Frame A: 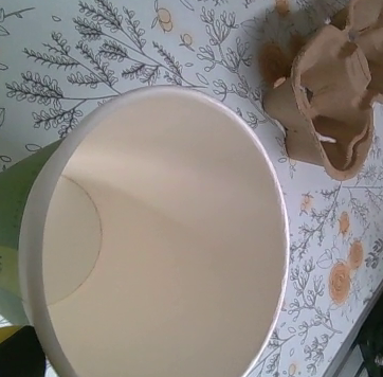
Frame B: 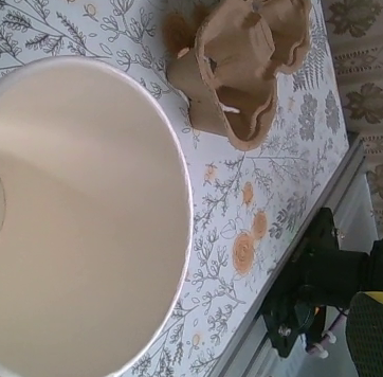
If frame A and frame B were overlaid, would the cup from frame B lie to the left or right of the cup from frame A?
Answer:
left
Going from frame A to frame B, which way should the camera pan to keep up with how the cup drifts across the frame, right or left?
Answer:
left
